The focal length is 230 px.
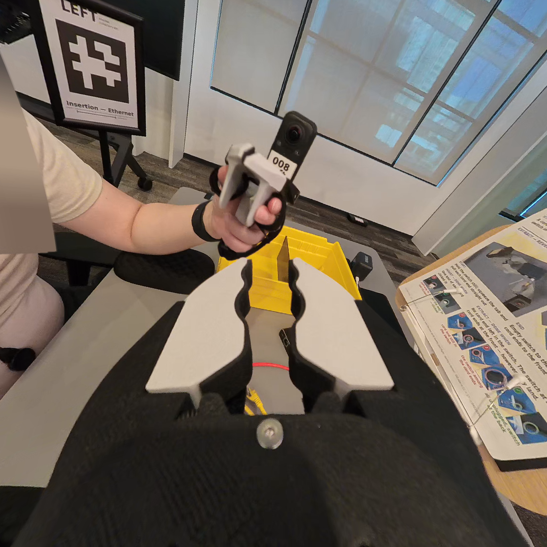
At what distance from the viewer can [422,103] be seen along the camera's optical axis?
246.3 cm

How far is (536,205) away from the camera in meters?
3.20

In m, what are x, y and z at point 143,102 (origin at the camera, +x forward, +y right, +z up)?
(0.774, -0.438, 0.578)

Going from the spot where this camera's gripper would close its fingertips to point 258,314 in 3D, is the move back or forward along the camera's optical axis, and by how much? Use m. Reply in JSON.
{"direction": "forward", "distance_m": 0.341}

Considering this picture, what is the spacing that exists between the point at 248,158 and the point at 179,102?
266.2 centimetres

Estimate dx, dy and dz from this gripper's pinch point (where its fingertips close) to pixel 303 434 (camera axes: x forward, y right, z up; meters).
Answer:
(-0.095, 0.008, -0.042)

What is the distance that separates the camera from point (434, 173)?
9.557 ft

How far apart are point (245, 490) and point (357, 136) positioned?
323.7cm

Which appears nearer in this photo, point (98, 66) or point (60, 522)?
point (60, 522)

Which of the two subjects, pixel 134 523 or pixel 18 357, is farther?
pixel 18 357

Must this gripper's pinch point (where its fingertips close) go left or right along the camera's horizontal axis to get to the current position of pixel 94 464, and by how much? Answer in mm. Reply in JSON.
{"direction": "left", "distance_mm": 37}

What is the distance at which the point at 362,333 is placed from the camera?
0.08 m

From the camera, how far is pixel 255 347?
1.402 ft

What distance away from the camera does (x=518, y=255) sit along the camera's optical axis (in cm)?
34.7

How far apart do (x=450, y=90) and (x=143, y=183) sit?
10.479 feet

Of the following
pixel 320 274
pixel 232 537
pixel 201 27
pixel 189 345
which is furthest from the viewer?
pixel 201 27

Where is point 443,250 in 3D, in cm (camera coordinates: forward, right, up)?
(325.1, 240.3, 32.9)

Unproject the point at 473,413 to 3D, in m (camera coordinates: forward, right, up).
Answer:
(0.294, 0.257, -0.180)

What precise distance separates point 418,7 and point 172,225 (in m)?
3.15

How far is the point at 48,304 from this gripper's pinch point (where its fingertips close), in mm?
466

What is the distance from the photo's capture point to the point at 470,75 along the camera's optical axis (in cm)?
231.9

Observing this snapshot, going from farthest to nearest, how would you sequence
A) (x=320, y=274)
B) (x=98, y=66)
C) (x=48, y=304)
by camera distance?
(x=98, y=66) > (x=48, y=304) > (x=320, y=274)

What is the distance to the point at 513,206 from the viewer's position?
3213mm

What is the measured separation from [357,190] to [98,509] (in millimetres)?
3363

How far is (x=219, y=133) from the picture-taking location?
2.58 metres

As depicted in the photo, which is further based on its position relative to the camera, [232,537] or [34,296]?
[34,296]

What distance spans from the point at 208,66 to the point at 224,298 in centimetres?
298.1
